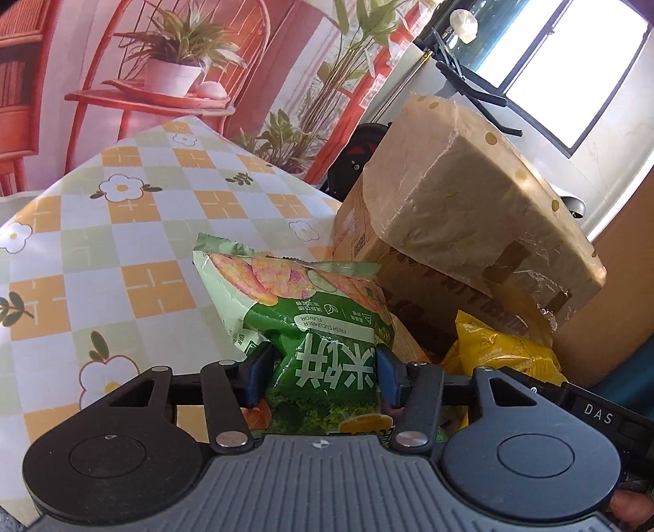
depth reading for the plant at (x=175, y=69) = 52.4cm.
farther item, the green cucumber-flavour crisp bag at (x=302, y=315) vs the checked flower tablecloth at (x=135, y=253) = The checked flower tablecloth.
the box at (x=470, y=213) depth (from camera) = 22.7cm.
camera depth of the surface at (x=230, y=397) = 7.8cm.
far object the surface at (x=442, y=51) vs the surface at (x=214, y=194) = The surface at (x=442, y=51).
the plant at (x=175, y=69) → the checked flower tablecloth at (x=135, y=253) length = 56.7cm.
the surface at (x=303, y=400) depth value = 12.1cm.
